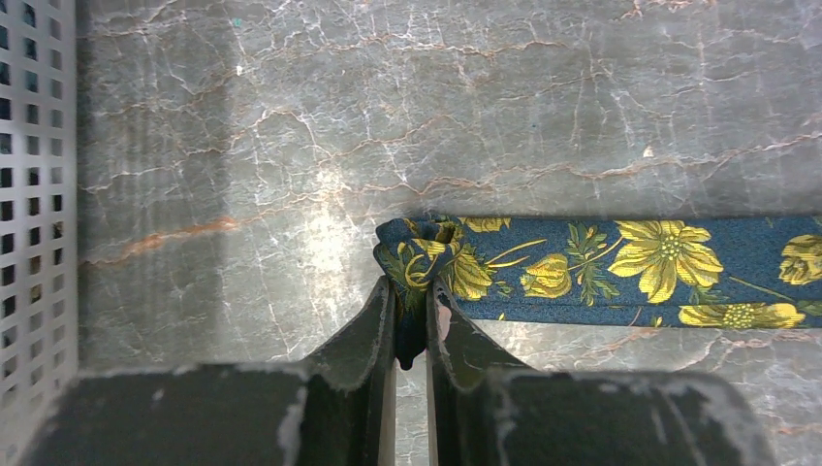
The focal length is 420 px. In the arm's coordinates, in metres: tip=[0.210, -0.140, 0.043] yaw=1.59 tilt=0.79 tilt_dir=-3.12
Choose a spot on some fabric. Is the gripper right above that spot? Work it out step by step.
Fabric: at (726, 274)
Spot straight below the gripper: (412, 269)
Offset right in the image ~ 0.133 m
Offset up in the image ~ -0.003 m
Image right, in the arm's axes = (cos(yaw), sin(yaw)) = (cos(1.59), sin(1.59)) = (-0.019, 1.000)
Image up, in the arm's axes = (-sin(yaw), cos(yaw)) = (-1.000, -0.019)
Move = offset right * image right + offset up * image up = 0.133 * (-0.019, 1.000) + (-0.003) * (-1.000, -0.019) = (0.000, 0.133) m
Target = tip + move = (0.210, -0.140) + (0.000, 0.133) = (0.210, -0.007) m
Distance to move = sqrt(0.000**2 + 0.133**2) = 0.133 m
Lined up (within 0.02 m)? 0.133 >= 0.02, so no
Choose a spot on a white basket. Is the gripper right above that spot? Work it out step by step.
White basket: at (38, 89)
Spot straight below the gripper: (412, 269)
Offset right in the image ~ -0.125 m
Offset up in the image ~ 0.068 m
Image right, in the arm's axes = (cos(yaw), sin(yaw)) = (cos(1.59), sin(1.59)) = (-0.019, 1.000)
Image up, in the arm's axes = (-sin(yaw), cos(yaw)) = (-1.000, -0.019)
Move = offset right * image right + offset up * image up = -0.125 * (-0.019, 1.000) + 0.068 * (-1.000, -0.019) = (-0.066, -0.126) m
Target = tip + move = (0.210, -0.140) + (-0.066, -0.126) = (0.144, -0.266) m
Distance to move = sqrt((-0.066)**2 + (-0.126)**2) = 0.142 m
Lined up (within 0.02 m)? 0.142 >= 0.02, so no
